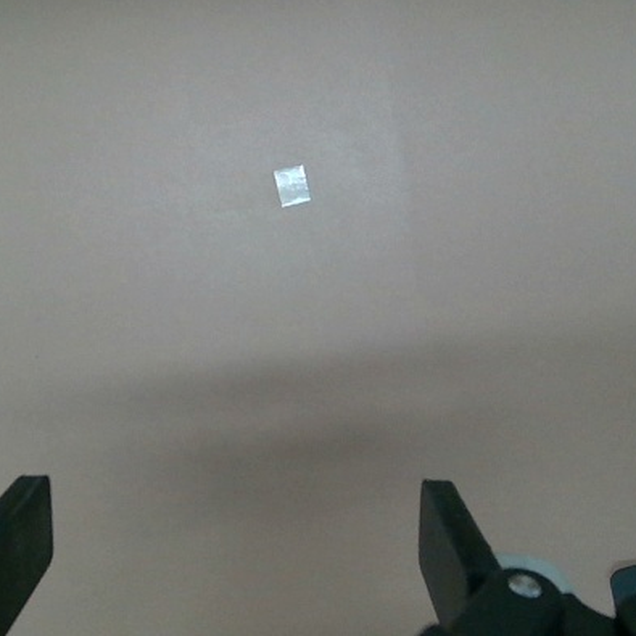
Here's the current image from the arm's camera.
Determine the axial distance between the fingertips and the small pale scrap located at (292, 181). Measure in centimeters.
35.2 cm
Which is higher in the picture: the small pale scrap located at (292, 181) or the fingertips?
the small pale scrap located at (292, 181)
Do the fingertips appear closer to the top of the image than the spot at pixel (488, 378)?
no
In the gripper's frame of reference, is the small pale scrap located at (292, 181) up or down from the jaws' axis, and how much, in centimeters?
up: 9.3 cm
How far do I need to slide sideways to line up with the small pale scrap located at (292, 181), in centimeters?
right: 2.2 cm
